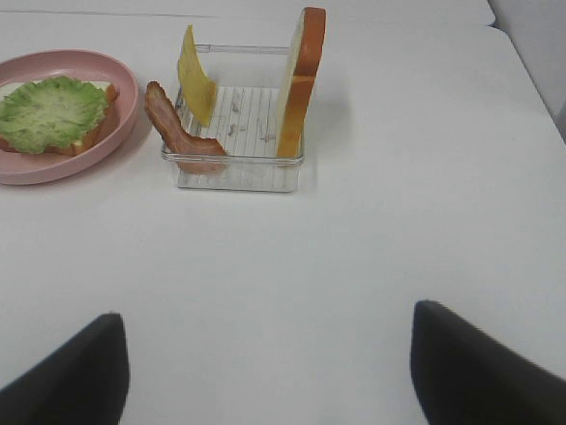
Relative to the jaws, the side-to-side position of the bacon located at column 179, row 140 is 7.1 centimeters to the left.
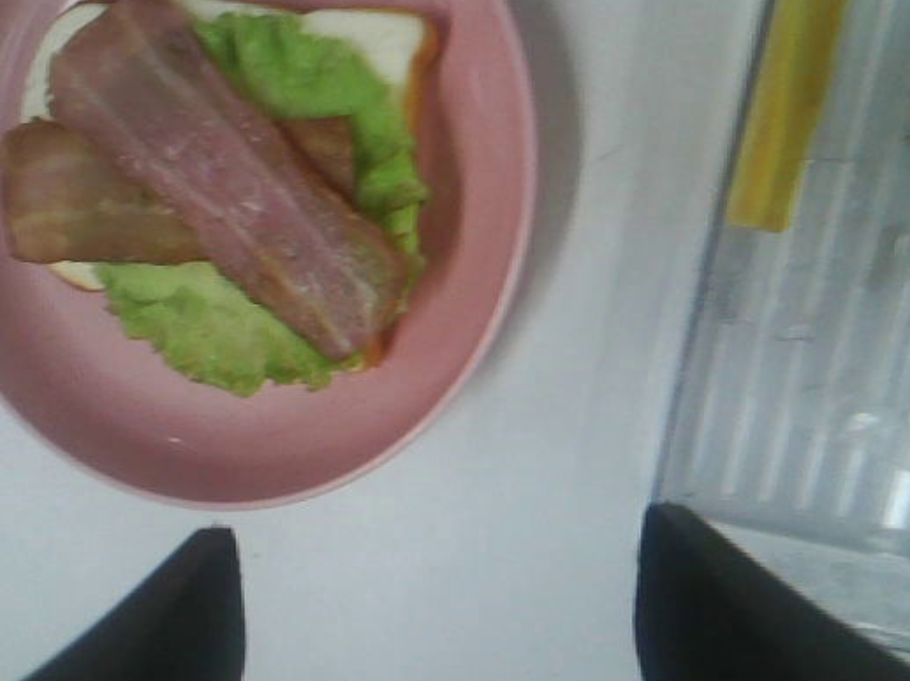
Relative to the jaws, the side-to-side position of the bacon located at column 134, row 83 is 8.3 centimeters to the left.
